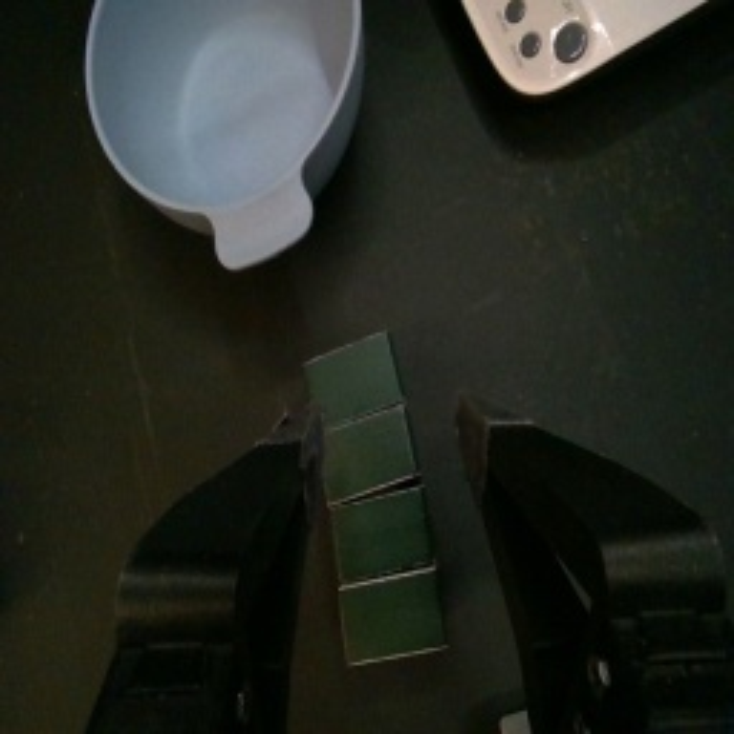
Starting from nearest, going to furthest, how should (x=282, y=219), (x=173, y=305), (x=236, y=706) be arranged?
(x=236, y=706) < (x=282, y=219) < (x=173, y=305)

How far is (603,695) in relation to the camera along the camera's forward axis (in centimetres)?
7.4

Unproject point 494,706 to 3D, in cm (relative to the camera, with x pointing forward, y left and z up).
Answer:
(16.9, -4.8, -9.7)

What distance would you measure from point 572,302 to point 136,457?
20.1cm

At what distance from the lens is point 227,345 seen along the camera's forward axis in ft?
0.683

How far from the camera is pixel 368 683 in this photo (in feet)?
0.577

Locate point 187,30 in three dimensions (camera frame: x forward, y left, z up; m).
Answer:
(0.222, 0.090, 0.125)

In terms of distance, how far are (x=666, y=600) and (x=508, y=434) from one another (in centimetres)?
4.5

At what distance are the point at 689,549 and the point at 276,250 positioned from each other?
0.132 meters

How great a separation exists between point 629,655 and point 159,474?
189mm

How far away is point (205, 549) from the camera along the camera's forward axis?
7.4 centimetres

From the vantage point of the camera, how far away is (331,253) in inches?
8.30

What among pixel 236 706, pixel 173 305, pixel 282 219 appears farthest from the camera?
pixel 173 305

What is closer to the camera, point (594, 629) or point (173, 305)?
point (594, 629)

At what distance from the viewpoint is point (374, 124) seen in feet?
0.723

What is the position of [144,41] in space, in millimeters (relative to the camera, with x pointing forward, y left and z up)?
(209, 105, 114)

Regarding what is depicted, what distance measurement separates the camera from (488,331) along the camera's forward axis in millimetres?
196

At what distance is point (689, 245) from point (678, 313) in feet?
0.081

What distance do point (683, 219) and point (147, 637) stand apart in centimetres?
22.7

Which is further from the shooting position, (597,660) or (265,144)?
(265,144)

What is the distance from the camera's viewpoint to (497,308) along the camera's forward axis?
197 millimetres

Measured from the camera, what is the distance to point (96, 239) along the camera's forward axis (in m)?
0.227
